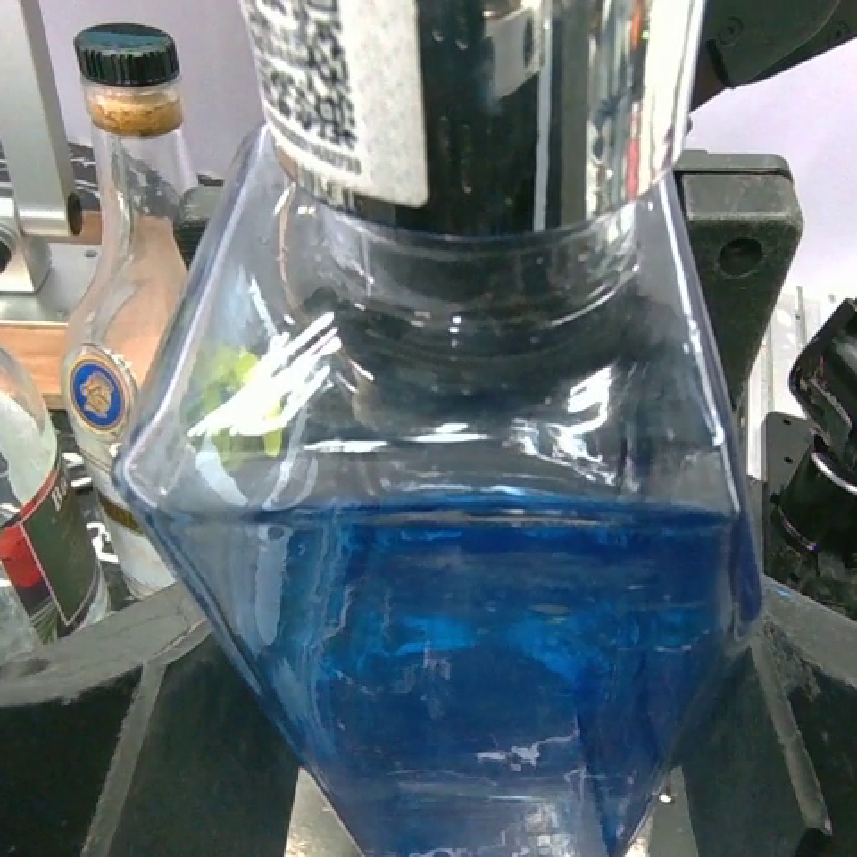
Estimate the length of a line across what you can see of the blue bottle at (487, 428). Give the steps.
Physical size ≈ 5.3 cm
Edge pixels: (136, 428), (731, 428)
Size in pixels = 731 − 136 = 595 px
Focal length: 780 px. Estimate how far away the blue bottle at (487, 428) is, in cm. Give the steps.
Distance from the camera = focal length × physical size / size in pixels = 780 × 5.3 / 595 = 6.9 cm
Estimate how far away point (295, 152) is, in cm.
6.2
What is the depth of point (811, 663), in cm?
7.7
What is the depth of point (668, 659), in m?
0.079
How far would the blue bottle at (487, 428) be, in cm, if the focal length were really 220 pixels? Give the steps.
Distance from the camera = focal length × physical size / size in pixels = 220 × 5.3 / 595 = 2.0 cm
